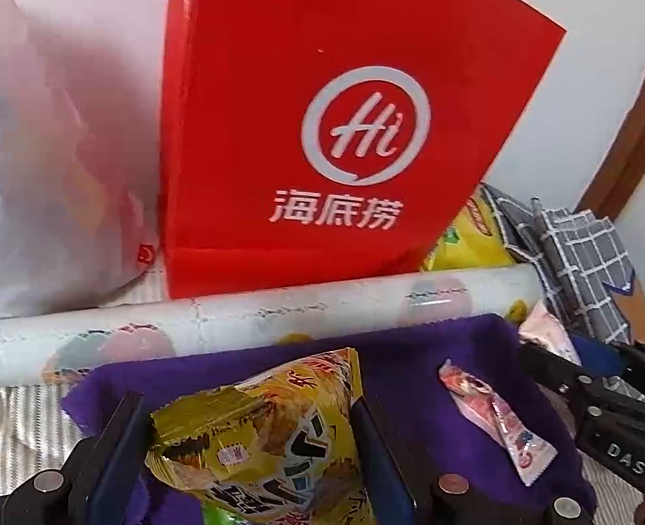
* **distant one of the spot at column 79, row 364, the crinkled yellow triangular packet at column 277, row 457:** the spot at column 79, row 364
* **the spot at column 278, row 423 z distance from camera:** 0.087 meters
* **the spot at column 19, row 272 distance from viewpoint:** 0.179 meters
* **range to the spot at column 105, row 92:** 0.263 meters
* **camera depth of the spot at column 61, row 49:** 0.223 meters
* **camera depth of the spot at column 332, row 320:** 0.275 meters
